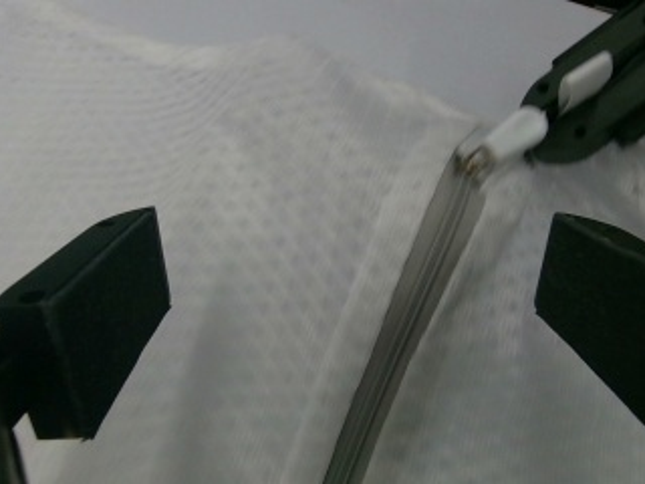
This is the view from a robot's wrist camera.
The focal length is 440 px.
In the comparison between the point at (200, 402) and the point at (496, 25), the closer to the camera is the point at (200, 402).
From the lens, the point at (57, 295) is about 64mm away.
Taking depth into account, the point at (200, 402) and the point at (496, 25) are 231mm apart.
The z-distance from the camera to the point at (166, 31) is 207mm.
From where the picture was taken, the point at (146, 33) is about 205mm away.
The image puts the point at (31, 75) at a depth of 187mm.
